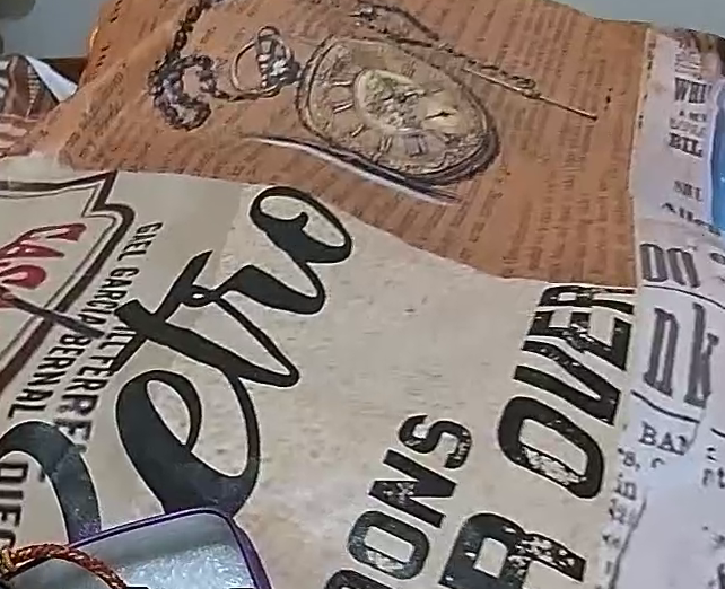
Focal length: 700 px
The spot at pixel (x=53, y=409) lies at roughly 0.211 m from the camera.
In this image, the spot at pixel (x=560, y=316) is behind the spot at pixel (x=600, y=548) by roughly 0.076 m.
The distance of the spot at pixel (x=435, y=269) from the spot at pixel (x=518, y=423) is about 0.110 m.
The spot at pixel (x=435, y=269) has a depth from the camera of 0.318 m.
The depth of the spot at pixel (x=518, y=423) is 0.223 m.
